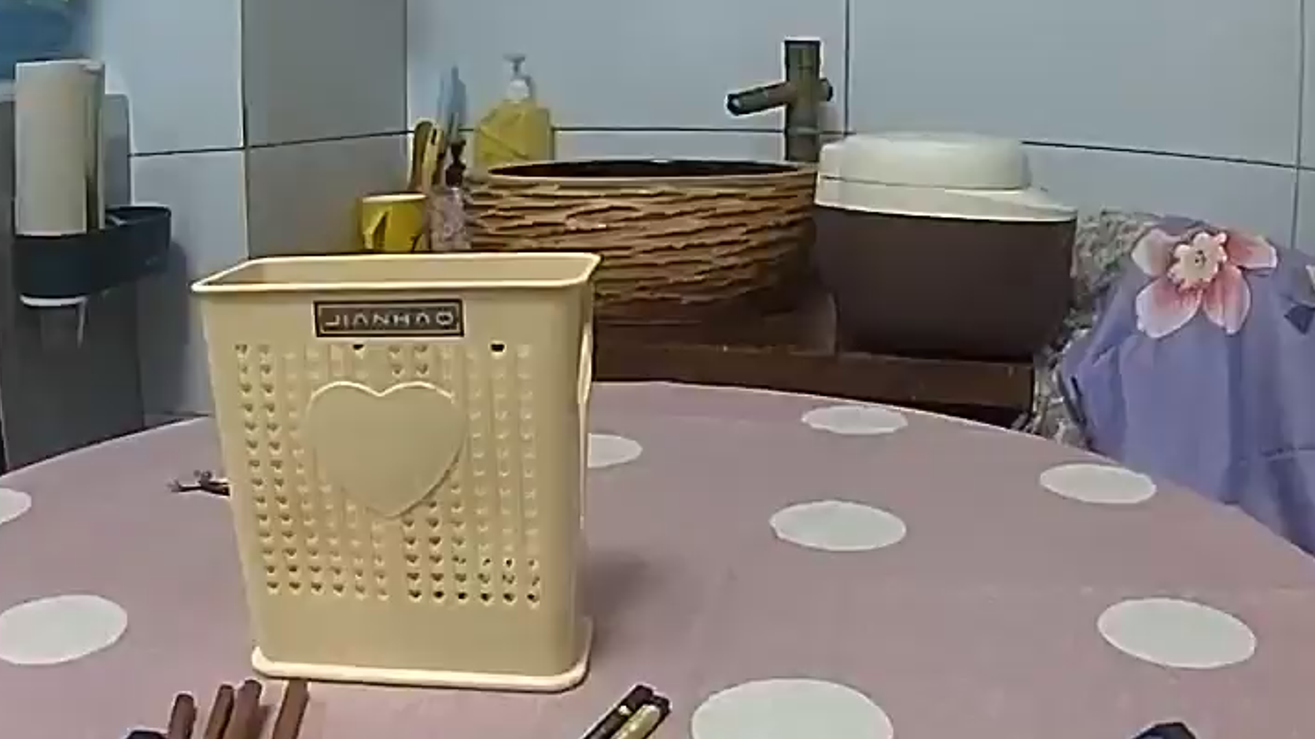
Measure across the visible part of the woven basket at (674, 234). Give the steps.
True span ≈ 14.4 cm
Opposite edges: (641, 163), (641, 317)
Span in pixels = 317 - 163 = 154 px
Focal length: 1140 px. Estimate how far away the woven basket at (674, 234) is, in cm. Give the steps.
Distance = focal length · true span / span in pixels = 1140 · 14.4 / 154 = 106.6 cm
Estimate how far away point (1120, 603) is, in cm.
48.1
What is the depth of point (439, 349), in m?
0.381
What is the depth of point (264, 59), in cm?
113.7
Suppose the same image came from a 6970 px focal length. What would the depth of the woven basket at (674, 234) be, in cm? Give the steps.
Distance = focal length · true span / span in pixels = 6970 · 14.4 / 154 = 651.7 cm
